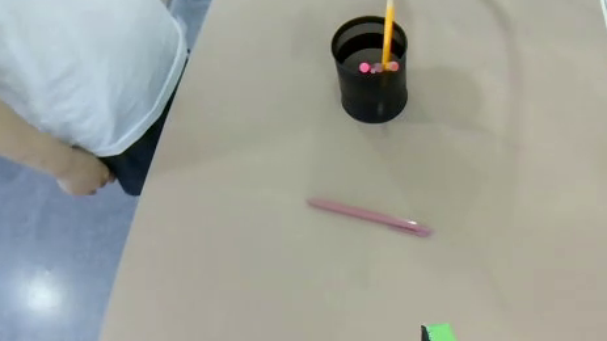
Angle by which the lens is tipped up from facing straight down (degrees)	27°
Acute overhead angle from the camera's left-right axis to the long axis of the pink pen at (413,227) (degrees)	19°
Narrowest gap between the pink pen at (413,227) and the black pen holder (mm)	102 mm
